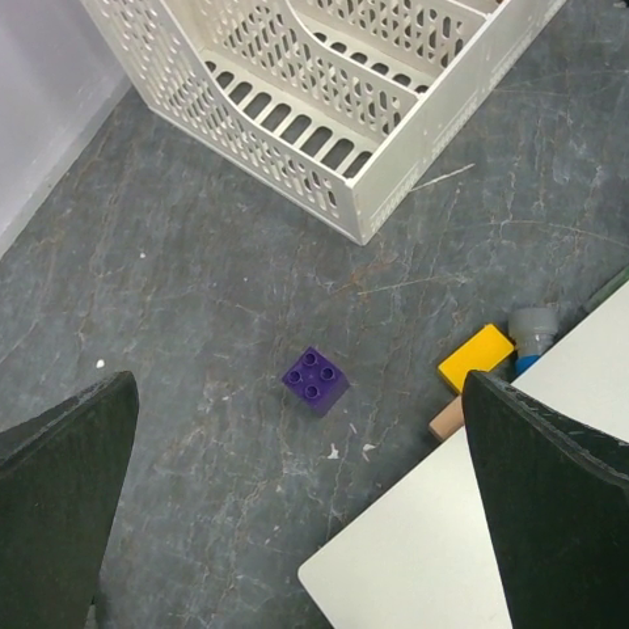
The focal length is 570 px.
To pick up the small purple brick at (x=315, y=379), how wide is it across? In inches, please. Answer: Maybe 1.6 inches.
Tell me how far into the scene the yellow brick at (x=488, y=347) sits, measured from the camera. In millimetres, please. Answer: The camera is 396 millimetres from the yellow brick at (x=488, y=347).
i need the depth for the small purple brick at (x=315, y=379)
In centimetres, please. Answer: Around 38.6 centimetres.
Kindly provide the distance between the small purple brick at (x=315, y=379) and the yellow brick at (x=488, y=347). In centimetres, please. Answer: Around 12.3 centimetres, point to point.
